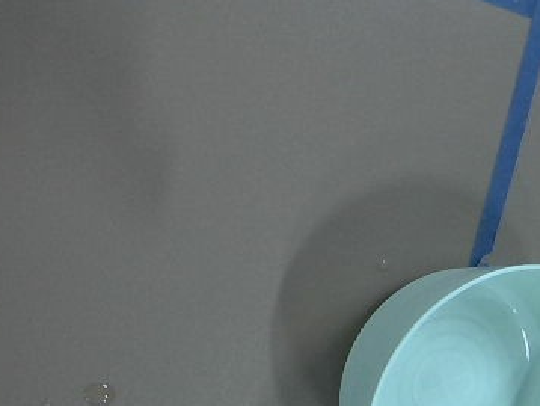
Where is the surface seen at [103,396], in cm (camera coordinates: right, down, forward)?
(-5.8, 6.7, 24.3)

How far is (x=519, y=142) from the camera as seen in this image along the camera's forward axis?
0.284 meters

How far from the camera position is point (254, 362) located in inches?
10.20

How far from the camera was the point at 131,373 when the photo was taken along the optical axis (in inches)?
9.63

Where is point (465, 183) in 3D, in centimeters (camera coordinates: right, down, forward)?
(7.7, -0.8, 27.9)

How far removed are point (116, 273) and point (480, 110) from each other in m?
0.153

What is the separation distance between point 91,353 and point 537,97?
0.653ft

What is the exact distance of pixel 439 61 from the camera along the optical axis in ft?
0.879

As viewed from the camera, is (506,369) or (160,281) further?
(506,369)

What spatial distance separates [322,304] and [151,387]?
70 millimetres

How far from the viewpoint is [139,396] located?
24.7 centimetres

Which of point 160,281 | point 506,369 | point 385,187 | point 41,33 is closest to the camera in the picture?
point 41,33

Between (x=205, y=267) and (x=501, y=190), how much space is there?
12.5 cm

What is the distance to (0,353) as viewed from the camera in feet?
0.754

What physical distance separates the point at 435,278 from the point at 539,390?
76mm

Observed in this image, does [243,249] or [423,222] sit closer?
[243,249]

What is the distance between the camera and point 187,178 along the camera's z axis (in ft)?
0.797

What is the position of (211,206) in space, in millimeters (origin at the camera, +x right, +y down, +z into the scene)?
(-20, 1, 247)

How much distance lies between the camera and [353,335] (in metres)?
0.272

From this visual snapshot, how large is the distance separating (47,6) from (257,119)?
7.8cm

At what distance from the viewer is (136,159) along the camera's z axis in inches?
9.30

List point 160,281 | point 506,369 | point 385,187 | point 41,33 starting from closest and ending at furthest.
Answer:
1. point 41,33
2. point 160,281
3. point 385,187
4. point 506,369
